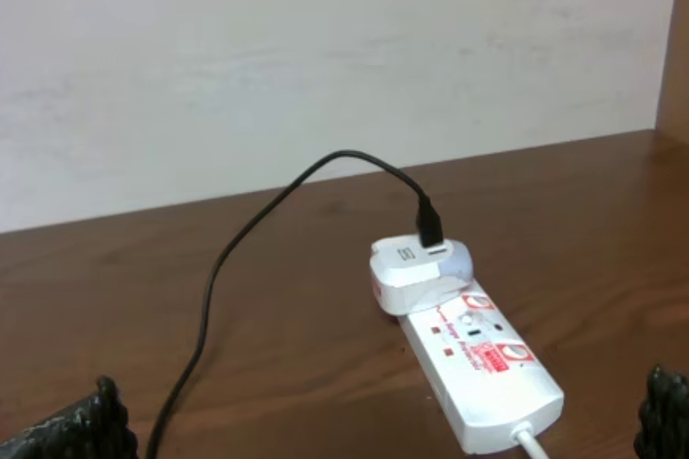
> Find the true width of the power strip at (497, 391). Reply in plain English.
The power strip at (497, 391) measures 63 mm across.
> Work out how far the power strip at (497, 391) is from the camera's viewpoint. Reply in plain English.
The image puts the power strip at (497, 391) at a depth of 286 mm.
